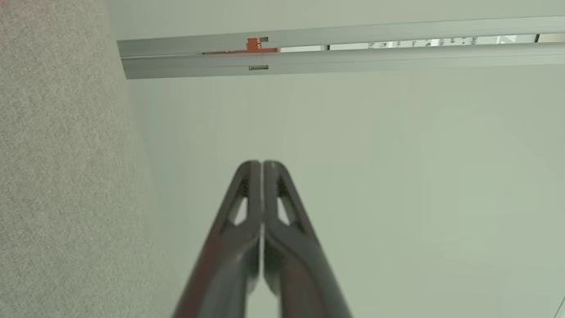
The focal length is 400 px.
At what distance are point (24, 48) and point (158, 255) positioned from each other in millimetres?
282

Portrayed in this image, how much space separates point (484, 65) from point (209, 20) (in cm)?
48.0

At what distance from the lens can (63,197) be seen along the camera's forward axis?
242mm

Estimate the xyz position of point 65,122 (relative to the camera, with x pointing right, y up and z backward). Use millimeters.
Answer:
(-139, 23, -246)

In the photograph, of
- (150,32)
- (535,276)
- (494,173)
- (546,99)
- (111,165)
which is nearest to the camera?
(111,165)

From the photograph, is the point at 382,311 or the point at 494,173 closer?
the point at 494,173

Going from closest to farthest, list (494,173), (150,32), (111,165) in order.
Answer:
(111,165) → (150,32) → (494,173)

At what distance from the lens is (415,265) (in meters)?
0.970

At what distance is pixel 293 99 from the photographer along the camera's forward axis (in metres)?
0.744

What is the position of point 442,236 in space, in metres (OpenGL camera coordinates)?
(0.352, -0.171, -0.923)

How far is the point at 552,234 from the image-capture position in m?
0.918

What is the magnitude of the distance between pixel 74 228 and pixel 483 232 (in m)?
0.886

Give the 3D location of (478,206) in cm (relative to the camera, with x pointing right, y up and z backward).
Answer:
(41.0, -10.0, -87.9)

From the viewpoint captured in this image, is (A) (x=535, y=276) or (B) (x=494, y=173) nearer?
(B) (x=494, y=173)

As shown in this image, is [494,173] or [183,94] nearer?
[183,94]

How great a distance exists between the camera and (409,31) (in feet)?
2.259

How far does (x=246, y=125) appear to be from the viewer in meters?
0.771

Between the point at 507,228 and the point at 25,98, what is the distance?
962 mm

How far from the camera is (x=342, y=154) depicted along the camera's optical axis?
2.654ft

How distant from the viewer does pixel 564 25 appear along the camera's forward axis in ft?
2.254

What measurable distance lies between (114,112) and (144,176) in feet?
0.299

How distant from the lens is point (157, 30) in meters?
0.671

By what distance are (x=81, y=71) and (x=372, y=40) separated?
53.5 centimetres
